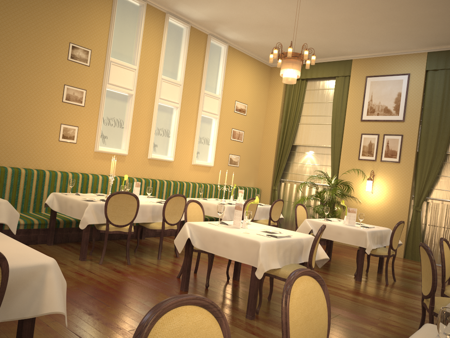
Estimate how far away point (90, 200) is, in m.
5.135
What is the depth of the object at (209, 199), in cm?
780.3
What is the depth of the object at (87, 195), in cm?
575.1
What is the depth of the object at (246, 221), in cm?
401.7
